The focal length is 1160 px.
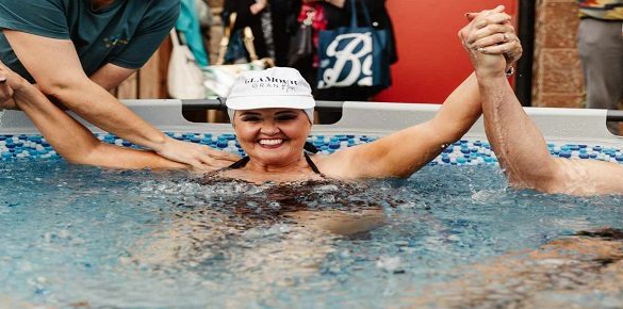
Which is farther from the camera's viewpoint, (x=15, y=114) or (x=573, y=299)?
(x=15, y=114)

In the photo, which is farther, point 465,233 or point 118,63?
point 118,63

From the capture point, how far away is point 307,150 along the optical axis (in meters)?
4.45

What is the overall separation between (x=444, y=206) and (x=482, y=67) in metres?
0.69

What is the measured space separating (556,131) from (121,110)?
1.78 m

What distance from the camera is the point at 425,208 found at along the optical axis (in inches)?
152

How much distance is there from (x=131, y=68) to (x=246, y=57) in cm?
262

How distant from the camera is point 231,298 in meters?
2.73

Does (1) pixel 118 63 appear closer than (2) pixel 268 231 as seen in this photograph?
No

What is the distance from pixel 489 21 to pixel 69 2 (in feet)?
5.00

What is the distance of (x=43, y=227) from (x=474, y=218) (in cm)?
136

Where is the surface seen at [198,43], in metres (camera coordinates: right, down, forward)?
(-0.77, -0.75, 7.82)

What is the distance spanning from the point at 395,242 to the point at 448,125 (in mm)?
621

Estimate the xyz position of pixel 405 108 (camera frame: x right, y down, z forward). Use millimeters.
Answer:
(390, -193, 4826)

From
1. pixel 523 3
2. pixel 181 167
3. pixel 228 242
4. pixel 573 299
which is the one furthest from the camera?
pixel 523 3

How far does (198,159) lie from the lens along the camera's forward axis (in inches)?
160

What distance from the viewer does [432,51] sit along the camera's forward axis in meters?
9.12

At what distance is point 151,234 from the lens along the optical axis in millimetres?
3378

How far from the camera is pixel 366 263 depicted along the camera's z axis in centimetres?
309

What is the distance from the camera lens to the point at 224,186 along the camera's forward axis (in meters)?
3.97

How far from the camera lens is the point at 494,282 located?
9.49ft

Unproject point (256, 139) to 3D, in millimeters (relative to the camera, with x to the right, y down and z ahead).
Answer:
(-193, -54, 4031)

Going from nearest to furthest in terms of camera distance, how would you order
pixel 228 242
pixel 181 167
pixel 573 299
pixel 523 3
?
pixel 573 299
pixel 228 242
pixel 181 167
pixel 523 3
